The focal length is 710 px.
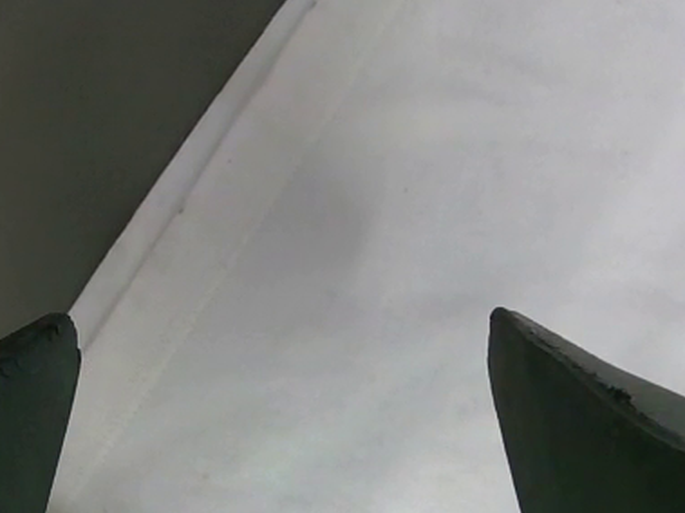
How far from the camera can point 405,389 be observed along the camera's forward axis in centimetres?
20.8

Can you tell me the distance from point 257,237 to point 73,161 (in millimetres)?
54

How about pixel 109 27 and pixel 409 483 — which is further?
pixel 409 483

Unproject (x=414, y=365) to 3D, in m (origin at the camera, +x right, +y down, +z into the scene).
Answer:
(0.021, 0.032, 0.208)

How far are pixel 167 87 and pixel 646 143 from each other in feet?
0.46

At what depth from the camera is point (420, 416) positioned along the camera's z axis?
0.21 meters

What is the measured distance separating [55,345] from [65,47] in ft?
0.30

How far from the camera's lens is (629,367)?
222 mm

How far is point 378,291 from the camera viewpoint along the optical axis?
20.4 centimetres

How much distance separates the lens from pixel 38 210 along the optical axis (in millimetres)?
183

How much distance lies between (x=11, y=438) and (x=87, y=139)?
9.7 cm

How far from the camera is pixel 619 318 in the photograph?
220 mm

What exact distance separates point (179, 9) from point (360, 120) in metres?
0.06

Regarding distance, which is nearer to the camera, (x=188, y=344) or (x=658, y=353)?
(x=188, y=344)

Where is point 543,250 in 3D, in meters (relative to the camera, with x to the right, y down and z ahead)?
(0.058, -0.002, 0.213)

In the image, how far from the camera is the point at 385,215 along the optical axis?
203mm

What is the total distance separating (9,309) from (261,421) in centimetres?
7.6

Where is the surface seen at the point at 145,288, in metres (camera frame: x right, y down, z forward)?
(-0.054, 0.009, 0.190)

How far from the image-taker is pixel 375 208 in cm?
20.2

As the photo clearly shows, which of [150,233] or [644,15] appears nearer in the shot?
[150,233]

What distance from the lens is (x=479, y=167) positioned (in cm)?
20.7
